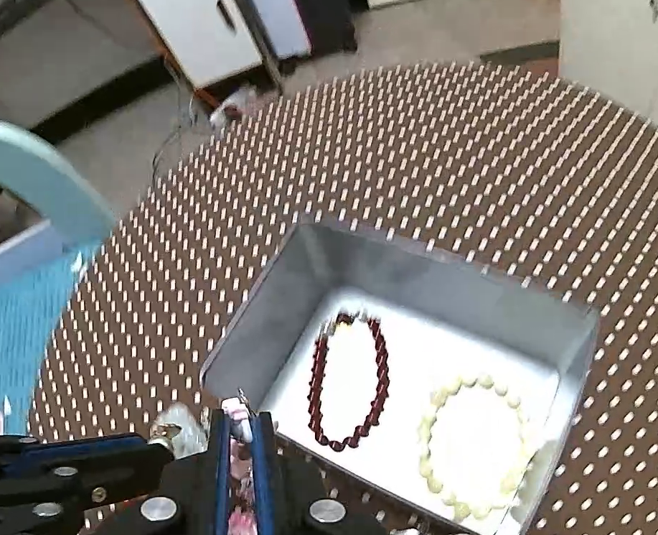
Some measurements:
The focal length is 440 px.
more distant: the spot at (334, 443) or the spot at (321, 517) - The spot at (334, 443).
closest between the spot at (555, 333) and the spot at (176, 47) - The spot at (555, 333).
nearer the camera, the spot at (351, 250) or the spot at (227, 1) - The spot at (351, 250).
